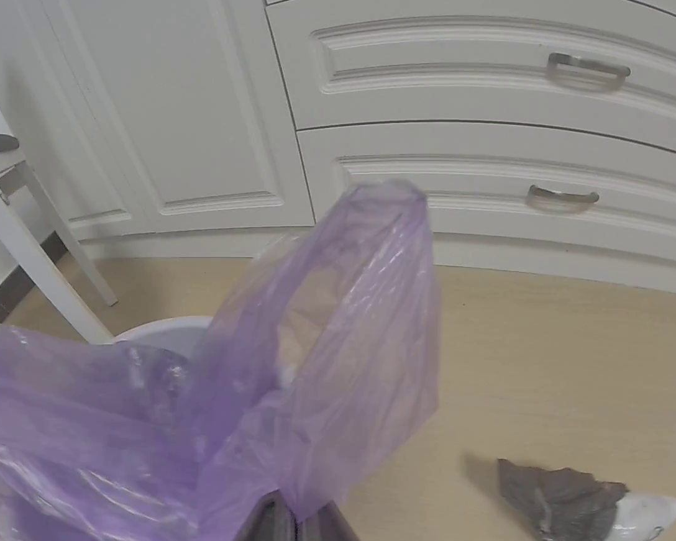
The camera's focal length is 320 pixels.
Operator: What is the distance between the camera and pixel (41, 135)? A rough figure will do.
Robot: ~55 cm
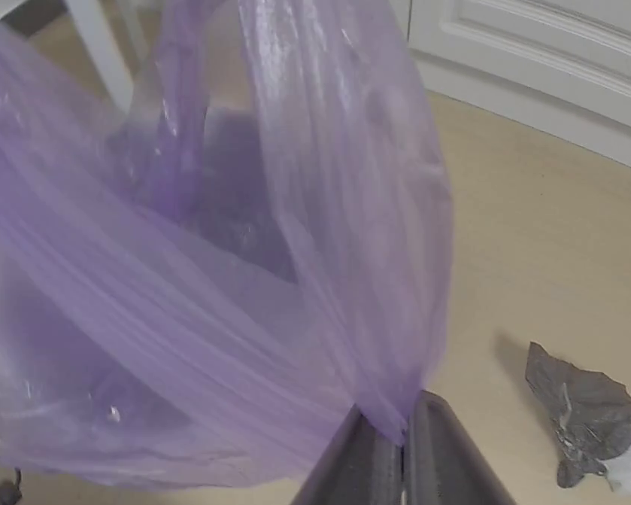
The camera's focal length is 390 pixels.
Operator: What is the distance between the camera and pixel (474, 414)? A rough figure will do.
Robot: ~37 cm
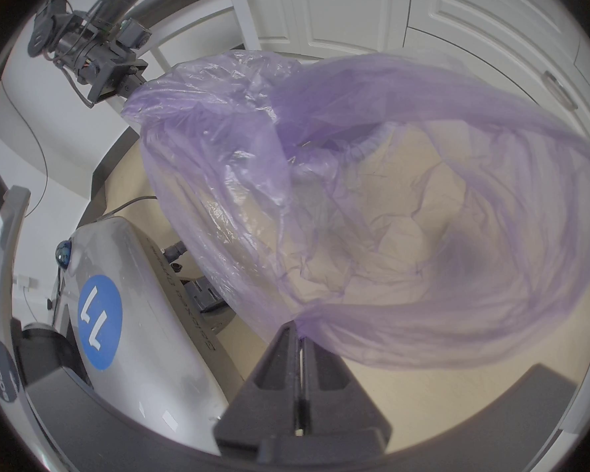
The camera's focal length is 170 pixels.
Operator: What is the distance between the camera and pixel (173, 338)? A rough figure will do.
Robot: ~11 cm
